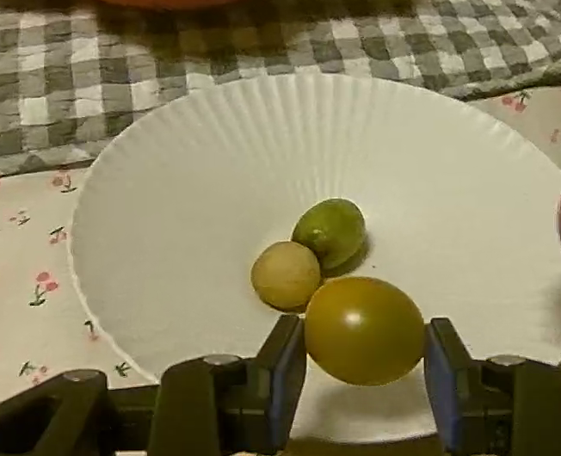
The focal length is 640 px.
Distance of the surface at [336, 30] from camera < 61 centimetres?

Yep.

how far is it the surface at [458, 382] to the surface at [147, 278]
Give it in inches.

6.0 inches.

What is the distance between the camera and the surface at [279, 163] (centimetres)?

30.6 centimetres.

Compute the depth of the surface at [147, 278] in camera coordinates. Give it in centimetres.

23.8 centimetres.

